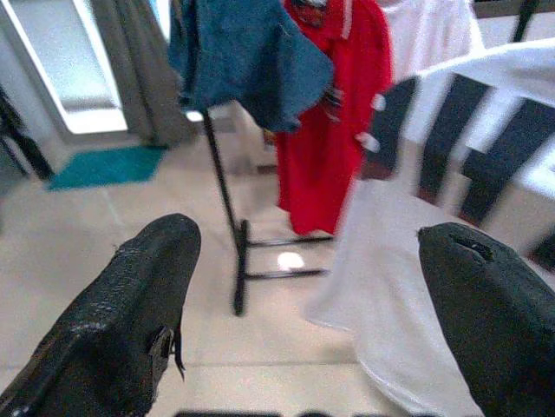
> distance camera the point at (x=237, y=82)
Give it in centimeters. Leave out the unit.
73.5
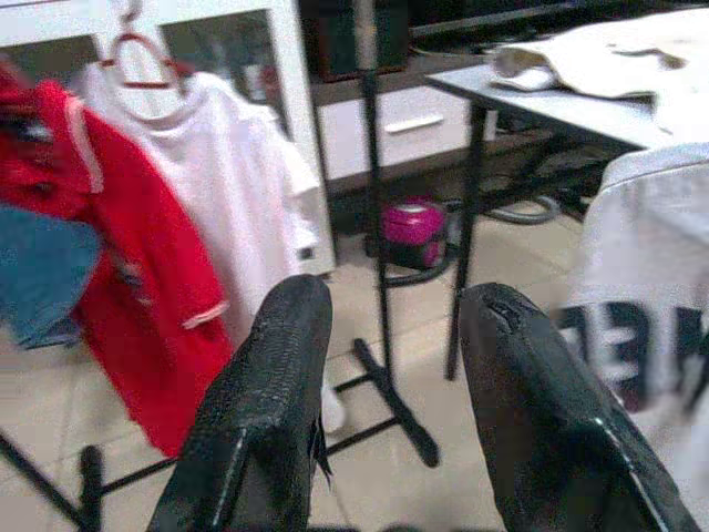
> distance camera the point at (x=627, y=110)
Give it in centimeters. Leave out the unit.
54.5
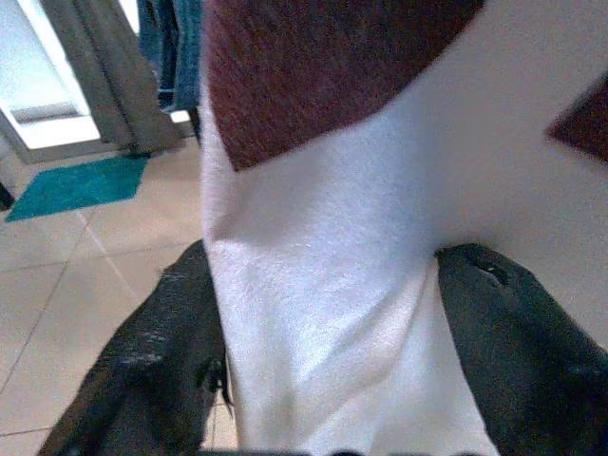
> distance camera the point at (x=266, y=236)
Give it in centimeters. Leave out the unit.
8.1
